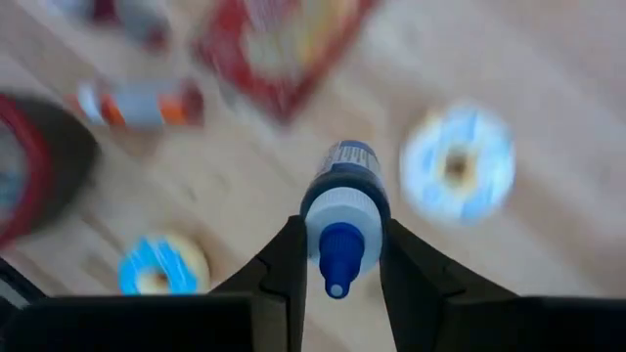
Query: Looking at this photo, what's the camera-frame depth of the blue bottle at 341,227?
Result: Depth: 9.7 cm.
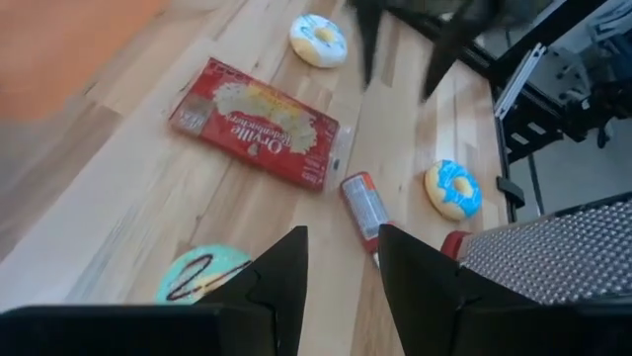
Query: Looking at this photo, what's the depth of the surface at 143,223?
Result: Depth: 25.3 cm.
